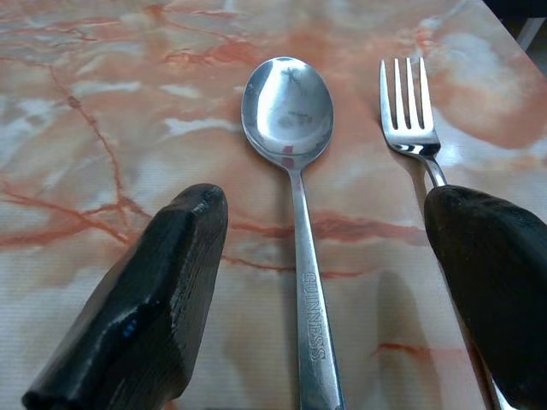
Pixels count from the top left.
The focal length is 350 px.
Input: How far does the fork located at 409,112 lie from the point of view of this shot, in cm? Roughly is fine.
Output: The depth is 15 centimetres.
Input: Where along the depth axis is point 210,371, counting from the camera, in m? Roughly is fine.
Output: Its depth is about 0.09 metres.
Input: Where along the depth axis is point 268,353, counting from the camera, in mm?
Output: Looks like 97 millimetres.
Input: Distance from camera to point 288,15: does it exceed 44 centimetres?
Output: no
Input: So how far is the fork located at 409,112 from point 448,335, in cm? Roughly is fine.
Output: roughly 10 centimetres
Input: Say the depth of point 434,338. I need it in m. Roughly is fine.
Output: Depth: 0.10 metres.
